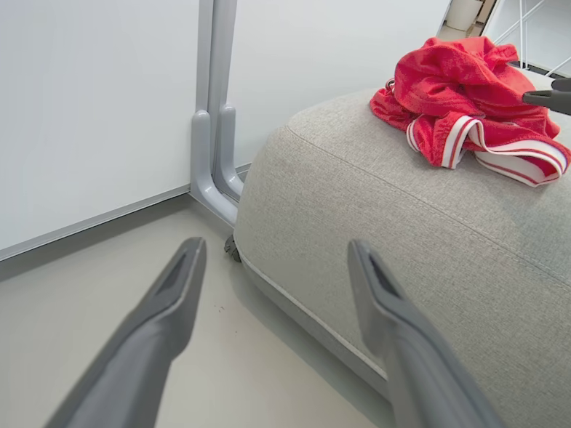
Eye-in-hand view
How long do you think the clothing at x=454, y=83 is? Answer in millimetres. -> 203 mm
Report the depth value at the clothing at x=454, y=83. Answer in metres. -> 0.369 m
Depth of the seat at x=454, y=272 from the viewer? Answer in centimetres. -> 34.7 cm
